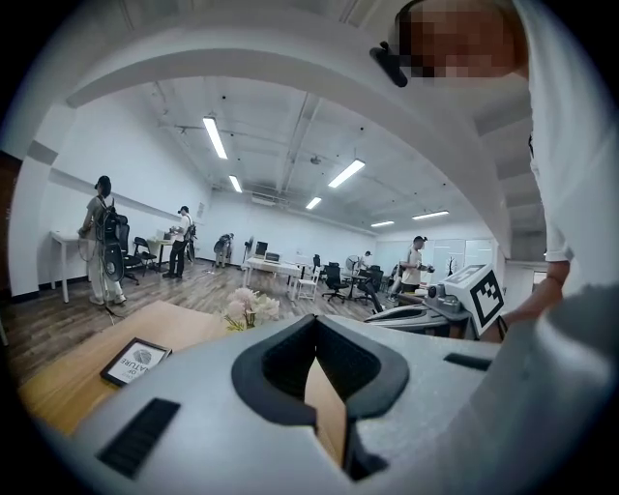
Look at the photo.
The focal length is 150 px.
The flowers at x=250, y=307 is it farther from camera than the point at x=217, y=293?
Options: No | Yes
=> No
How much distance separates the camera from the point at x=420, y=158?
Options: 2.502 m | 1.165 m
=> 2.502 m
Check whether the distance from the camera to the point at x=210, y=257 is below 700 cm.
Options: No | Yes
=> Yes
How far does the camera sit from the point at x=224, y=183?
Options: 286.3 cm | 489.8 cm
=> 489.8 cm
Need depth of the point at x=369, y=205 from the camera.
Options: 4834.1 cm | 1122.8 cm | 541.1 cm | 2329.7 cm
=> 541.1 cm
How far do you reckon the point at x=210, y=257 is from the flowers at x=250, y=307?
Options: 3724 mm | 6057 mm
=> 6057 mm
